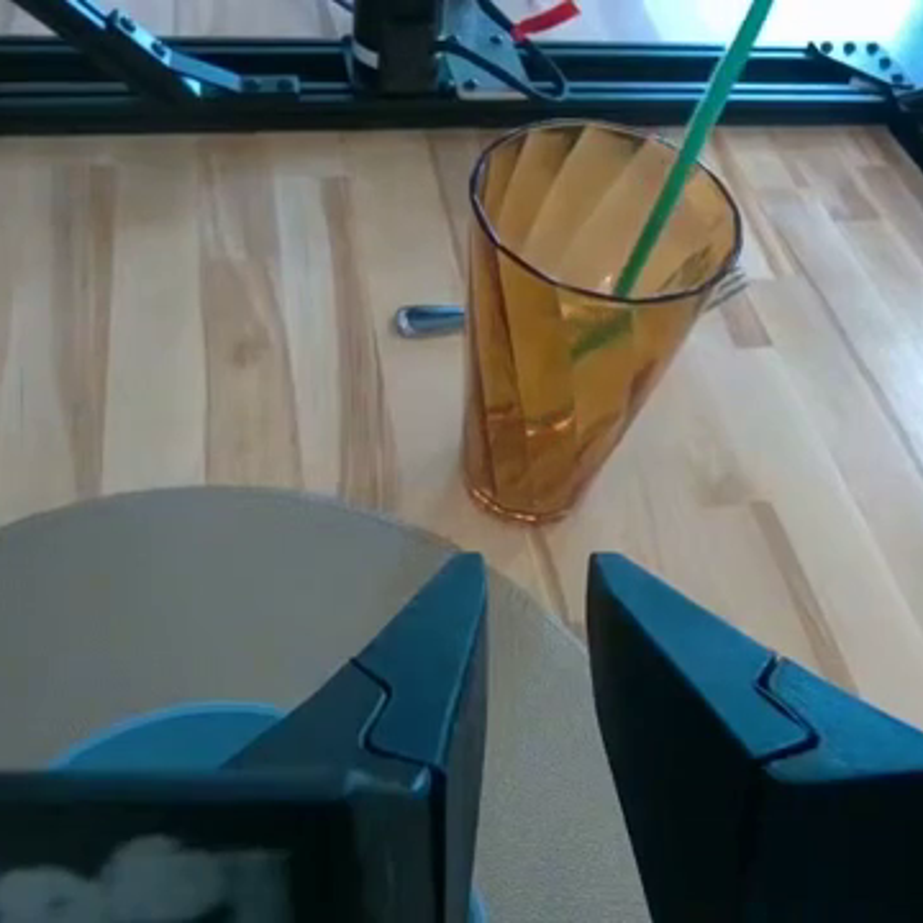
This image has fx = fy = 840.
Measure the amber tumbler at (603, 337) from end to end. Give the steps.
Real size ~ 12.9 cm
Edge pixels: (600, 467), (610, 124)
Size in the image = sqrt((610 - 600)**2 + (467 - 124)**2) = 343 px
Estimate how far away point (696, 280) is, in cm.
28.1
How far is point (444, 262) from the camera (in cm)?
47.3
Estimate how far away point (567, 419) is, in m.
0.305
